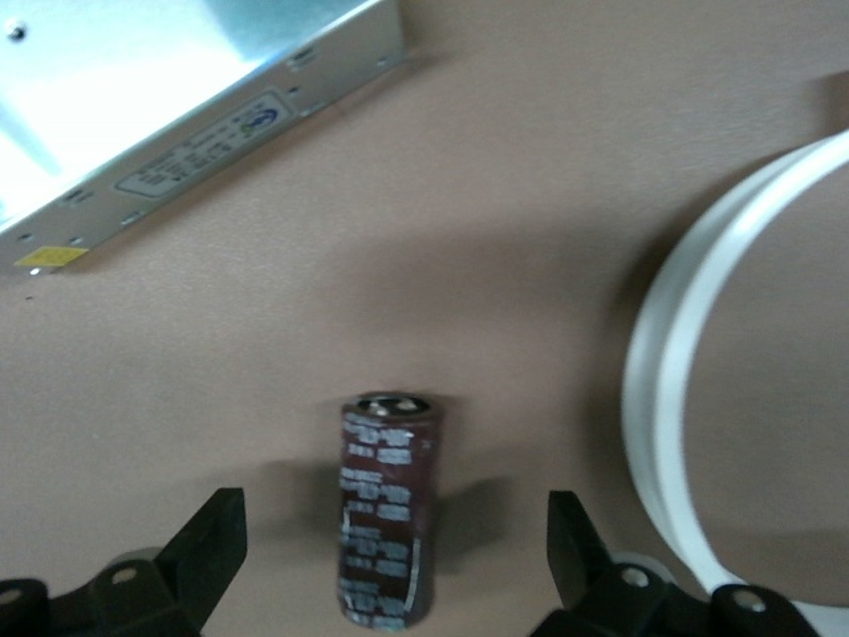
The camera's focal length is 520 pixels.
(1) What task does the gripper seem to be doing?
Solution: It seems to be getting ready to pick up the brown cylinder between its jaws.
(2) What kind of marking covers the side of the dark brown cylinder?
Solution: Rows of pale printed text
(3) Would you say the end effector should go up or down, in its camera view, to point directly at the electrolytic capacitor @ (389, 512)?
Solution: up
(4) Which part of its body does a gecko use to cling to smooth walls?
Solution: A gecko clings to smooth walls with its toe pads.
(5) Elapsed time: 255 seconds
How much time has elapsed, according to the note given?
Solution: The elapsed time is 255 seconds.
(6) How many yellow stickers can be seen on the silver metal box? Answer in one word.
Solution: One
